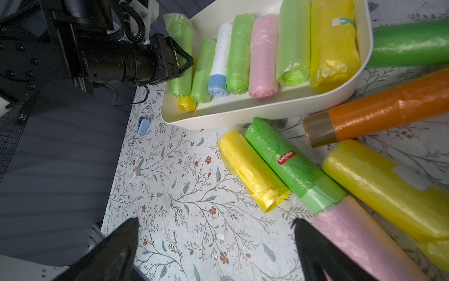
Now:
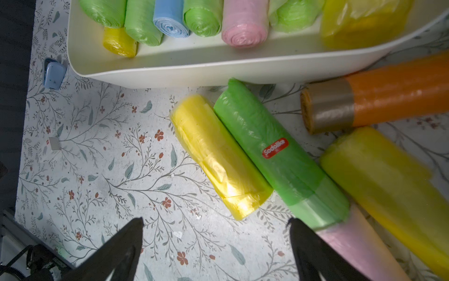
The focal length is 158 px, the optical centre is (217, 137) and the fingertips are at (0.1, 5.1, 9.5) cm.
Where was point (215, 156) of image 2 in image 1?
[246, 166]
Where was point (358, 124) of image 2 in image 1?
[340, 138]
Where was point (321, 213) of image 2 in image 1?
[321, 199]
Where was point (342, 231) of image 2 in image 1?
[337, 209]
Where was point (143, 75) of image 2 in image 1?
[199, 120]
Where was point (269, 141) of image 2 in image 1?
[282, 153]
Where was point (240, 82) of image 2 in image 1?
[261, 119]
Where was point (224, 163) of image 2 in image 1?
[252, 170]
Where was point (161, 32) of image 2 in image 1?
[211, 95]
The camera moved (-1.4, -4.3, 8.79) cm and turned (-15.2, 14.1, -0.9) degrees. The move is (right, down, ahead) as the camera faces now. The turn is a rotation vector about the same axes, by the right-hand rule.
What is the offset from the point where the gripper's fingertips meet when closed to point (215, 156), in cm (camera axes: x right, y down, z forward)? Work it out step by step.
Match in image 1: (246, 166)
Lens distortion: small, but non-square pixels can throw off triangulation
Depth ≈ 16.0 cm
Right of the camera = (x − centre x) × depth / focal length = (215 − 217) × 16.0 / 158 = -0.2 cm
Down from the camera = (y − centre y) × depth / focal length = (156 − 137) × 16.0 / 158 = 1.9 cm
Offset = (right, down, depth) − fingertips = (-0.2, 1.9, 16.0) − (0.1, 5.1, 9.5) = (-0.3, -3.2, 6.5) cm
If I closed now, would that point be between the fingertips? no
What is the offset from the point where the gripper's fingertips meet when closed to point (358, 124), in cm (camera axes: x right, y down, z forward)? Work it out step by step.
Match in image 1: (340, 138)
Lens distortion: small
Without the rotation = (340, 138) rotated by (15.2, -14.1, 0.9) degrees = (289, 99)
Parallax in x = 289 − 358 = -69 px
Pixels from centre = 289 − 217 = 72 px
Depth = (focal length × move right − pixels from centre × move ahead) / parallax = (158 × (-1.4) − 72 × 8.79) / (-69) = (-221.2 − 632.88) / (-69) = -854.08 / (-69) = 12.4 cm
Right of the camera = (x − centre x) × depth / focal length = (358 − 217) × 12.4 / 158 = 11.1 cm
Down from the camera = (y − centre y) × depth / focal length = (124 − 137) × 12.4 / 158 = -1.0 cm
Offset = (right, down, depth) − fingertips = (11.1, -1.0, 12.4) − (0.1, 5.1, 9.5) = (11.0, -6.1, 2.9) cm
If I closed now, would that point be between the fingertips? no
